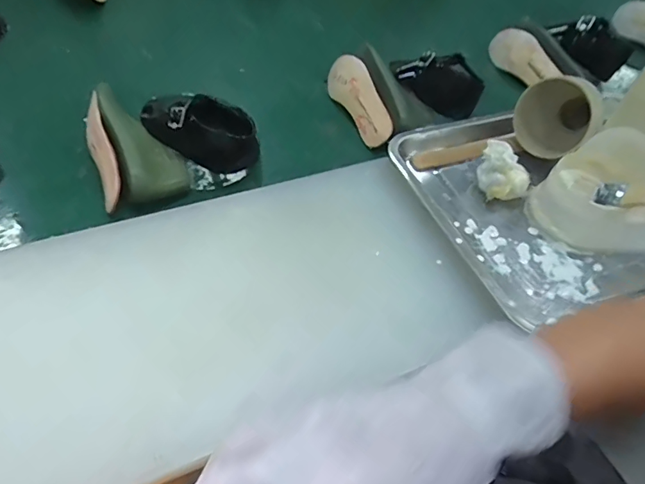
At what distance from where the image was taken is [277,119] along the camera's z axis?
68.4 cm

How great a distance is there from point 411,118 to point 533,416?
1.564 ft

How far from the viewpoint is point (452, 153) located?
54.8 centimetres

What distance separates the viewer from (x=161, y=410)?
1.271 ft

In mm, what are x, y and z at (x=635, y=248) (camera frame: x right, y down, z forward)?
(312, 6, 470)

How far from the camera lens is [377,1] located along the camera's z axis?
111.1 centimetres

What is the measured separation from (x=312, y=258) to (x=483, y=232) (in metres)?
0.18

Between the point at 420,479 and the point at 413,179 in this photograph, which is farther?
the point at 413,179

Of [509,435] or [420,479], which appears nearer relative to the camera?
[420,479]

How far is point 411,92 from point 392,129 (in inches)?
2.48

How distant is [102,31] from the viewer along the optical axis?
771mm

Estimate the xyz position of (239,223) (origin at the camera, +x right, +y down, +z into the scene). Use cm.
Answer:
(-8.2, -1.8, 46.9)

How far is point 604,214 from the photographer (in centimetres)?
44.4

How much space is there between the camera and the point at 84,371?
1.284ft

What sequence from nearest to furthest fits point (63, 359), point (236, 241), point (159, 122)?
1. point (63, 359)
2. point (236, 241)
3. point (159, 122)

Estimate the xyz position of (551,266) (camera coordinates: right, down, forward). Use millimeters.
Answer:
(222, 24, 457)

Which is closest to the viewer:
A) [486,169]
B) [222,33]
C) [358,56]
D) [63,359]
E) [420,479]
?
[420,479]

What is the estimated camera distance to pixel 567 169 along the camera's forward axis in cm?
48.2

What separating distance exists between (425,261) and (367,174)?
12.0 cm

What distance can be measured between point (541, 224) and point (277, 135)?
1.214 feet

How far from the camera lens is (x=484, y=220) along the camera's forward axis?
1.624 feet

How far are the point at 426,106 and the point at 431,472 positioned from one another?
0.54 meters

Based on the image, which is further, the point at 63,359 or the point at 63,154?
the point at 63,154
